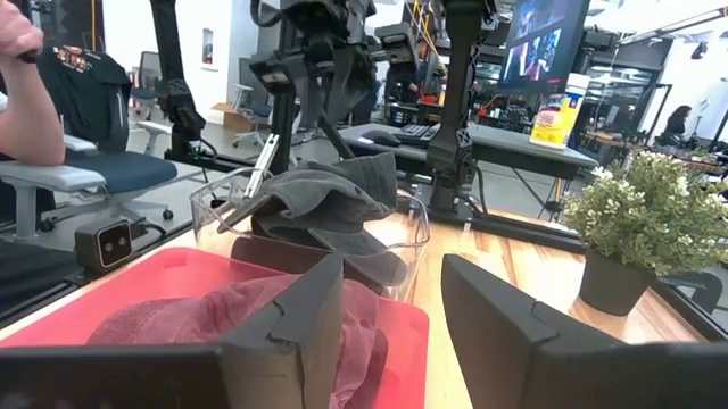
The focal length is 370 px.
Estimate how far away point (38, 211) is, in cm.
93.7
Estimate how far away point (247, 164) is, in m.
0.877
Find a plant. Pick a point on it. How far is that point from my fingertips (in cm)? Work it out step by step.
Where the fingertips would meet: at (395, 268), depth ≈ 10.9 cm
Plant: at (645, 216), depth ≈ 42.2 cm
Forward = object depth - fingertip depth = 42.2 - 10.9 = 31.3 cm
Right of the fingertips ≈ 32.1 cm
Down from the fingertips ≈ -0.7 cm
Straight-line distance = sqrt(forward^2 + right^2 + down^2) = sqrt(31.3^2 + 32.1^2 + (-0.7)^2) = 44.8 cm
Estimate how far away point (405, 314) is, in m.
0.317
